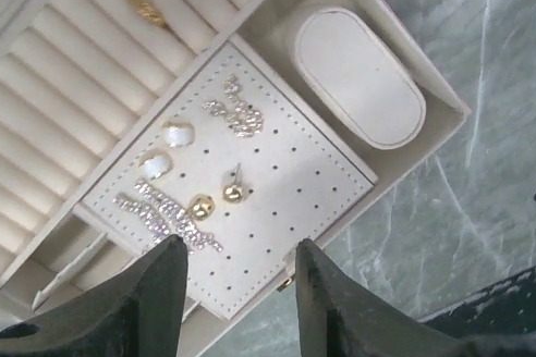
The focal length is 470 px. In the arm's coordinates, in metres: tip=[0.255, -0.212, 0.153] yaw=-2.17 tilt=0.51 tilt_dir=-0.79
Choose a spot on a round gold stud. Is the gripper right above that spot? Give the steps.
Round gold stud: at (202, 206)
Spot straight below the gripper: (230, 163)
Error right in the picture ≈ -0.014 m
Error up in the picture ≈ -0.020 m
Picture right, in the arm's axes = (cos(yaw), sin(yaw)) = (cos(-2.17), sin(-2.17)) = (-0.564, -0.826)
Picture up, in the arm's axes = (-sin(yaw), cos(yaw)) = (0.826, -0.564)
Move = error right × picture right + error up × picture up = -0.014 × (-0.564, -0.826) + (-0.020) × (0.826, -0.564) = (-0.009, 0.023) m
Goal = tip + move = (0.255, -0.212) + (-0.009, 0.023) = (0.246, -0.189) m
Distance to move = √((-0.009)² + 0.023²) = 0.025 m
Lined up (within 0.02 m)? 0.025 ≥ 0.02, so no
